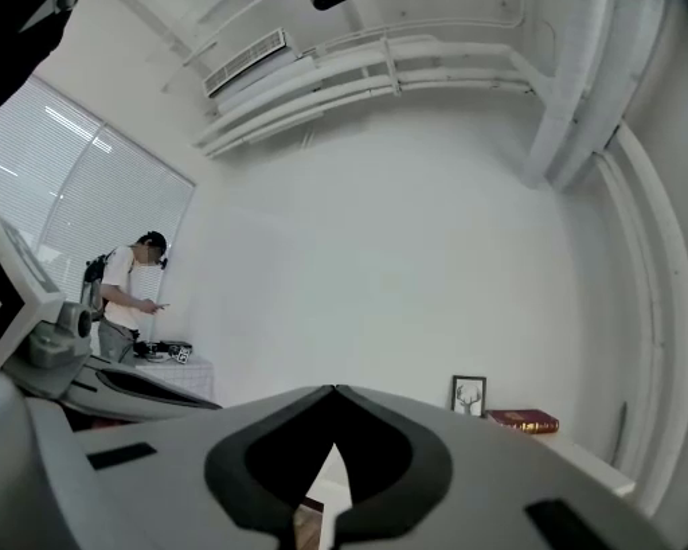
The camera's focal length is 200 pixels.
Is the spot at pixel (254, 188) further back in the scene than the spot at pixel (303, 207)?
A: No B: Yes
B
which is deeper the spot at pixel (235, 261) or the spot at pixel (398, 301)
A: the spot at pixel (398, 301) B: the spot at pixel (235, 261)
B
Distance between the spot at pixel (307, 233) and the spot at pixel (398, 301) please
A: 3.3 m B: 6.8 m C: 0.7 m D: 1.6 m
C
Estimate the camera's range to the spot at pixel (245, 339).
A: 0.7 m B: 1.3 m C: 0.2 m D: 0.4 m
B
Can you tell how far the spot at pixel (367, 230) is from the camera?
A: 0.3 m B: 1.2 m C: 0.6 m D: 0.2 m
B
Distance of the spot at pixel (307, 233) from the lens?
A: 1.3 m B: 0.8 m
A
